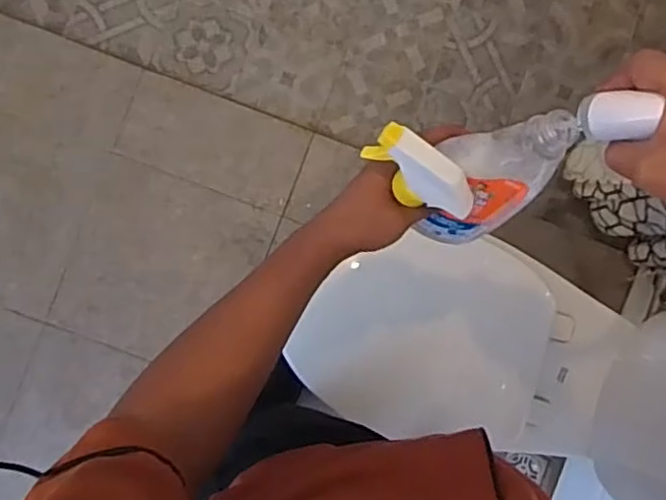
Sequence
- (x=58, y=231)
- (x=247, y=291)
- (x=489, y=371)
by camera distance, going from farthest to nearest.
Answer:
1. (x=58, y=231)
2. (x=489, y=371)
3. (x=247, y=291)

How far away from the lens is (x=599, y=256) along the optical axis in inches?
56.53

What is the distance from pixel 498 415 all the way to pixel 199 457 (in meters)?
0.668

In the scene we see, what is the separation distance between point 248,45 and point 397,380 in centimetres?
82.8

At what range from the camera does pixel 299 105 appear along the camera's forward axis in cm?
143.2

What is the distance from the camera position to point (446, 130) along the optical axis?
0.518 meters

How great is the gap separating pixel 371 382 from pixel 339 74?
727 millimetres

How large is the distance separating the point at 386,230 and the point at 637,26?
1.269 metres

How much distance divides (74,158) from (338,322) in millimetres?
743

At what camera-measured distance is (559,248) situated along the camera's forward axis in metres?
1.453

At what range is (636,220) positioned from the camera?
126.9cm

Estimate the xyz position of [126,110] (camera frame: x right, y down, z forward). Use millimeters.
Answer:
(-449, -303, 1415)

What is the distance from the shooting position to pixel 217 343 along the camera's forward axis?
1.561 feet

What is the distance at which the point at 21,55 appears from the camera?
1395 millimetres

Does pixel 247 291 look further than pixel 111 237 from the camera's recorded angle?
No

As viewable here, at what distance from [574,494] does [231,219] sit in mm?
922

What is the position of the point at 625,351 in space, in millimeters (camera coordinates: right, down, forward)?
(469, 164, 1044)

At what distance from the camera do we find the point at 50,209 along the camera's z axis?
138.9 cm

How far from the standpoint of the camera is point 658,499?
993 millimetres

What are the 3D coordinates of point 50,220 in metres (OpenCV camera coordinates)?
(-0.602, -0.062, 1.388)

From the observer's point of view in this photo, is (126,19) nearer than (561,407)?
No

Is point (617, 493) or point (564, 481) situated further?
point (564, 481)

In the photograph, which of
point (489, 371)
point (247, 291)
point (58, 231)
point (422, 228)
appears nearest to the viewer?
point (247, 291)
